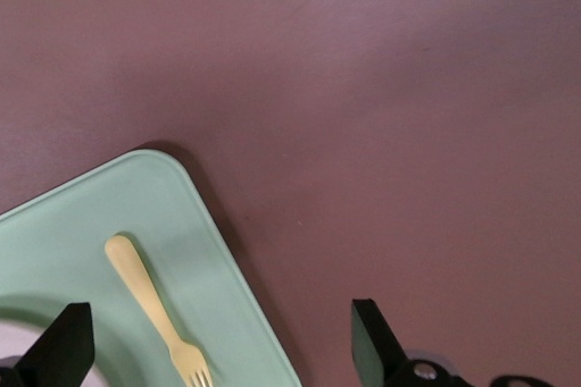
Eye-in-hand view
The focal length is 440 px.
To face the fork at (158, 317) head-on, the hand should translate 2.5 inches to the left and 4.0 inches down.
The fork at (158, 317) lies at roughly 14.1 inches from the camera.
